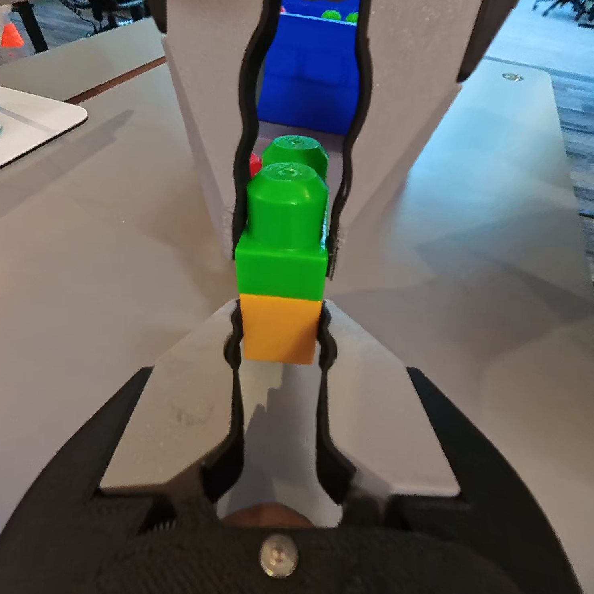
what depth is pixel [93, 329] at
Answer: The z-distance from the camera to pixel [93, 329] is 204 millimeters.
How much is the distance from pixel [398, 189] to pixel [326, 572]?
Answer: Pixel [398, 189] and pixel [326, 572] sit about 354 millimeters from each other.
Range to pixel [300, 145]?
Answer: Pixel [300, 145] has a depth from the camera of 130 millimeters.
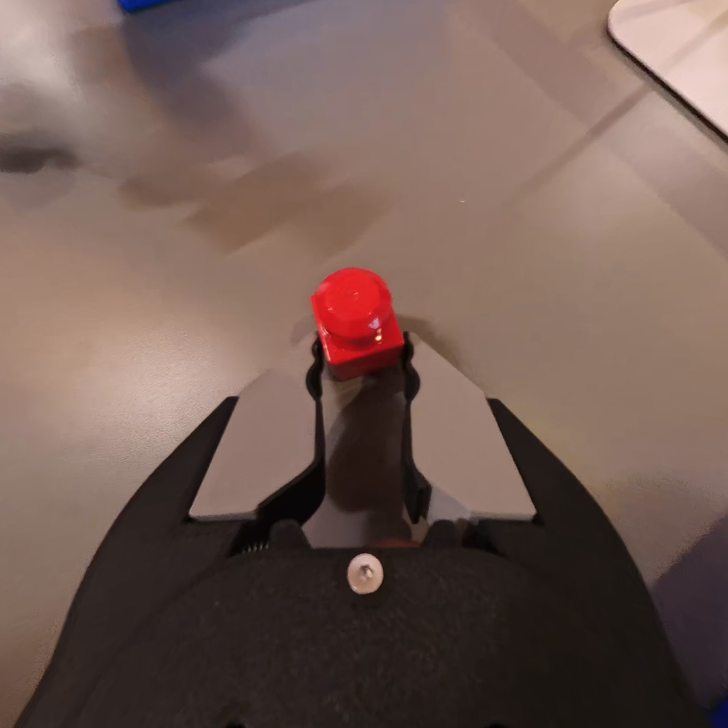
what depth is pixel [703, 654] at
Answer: The z-distance from the camera to pixel [703, 654] is 124 millimeters.
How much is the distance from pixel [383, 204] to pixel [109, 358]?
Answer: Pixel [383, 204] and pixel [109, 358] sit about 173 millimeters from each other.
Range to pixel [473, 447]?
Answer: Pixel [473, 447] has a depth from the camera of 77 millimeters.
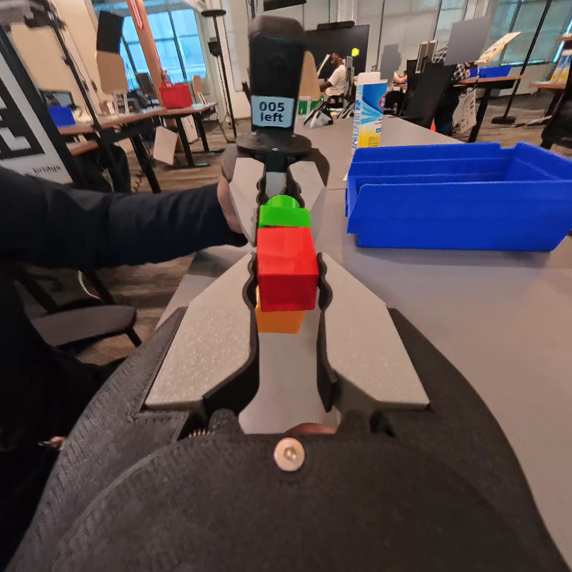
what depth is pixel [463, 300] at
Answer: The z-distance from the camera to pixel [463, 300] is 294 millimeters.
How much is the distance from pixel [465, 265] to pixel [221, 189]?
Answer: Pixel [465, 265] and pixel [221, 189] sit about 334 millimeters from each other.
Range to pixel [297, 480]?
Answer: Pixel [297, 480] has a depth from the camera of 47 millimeters.
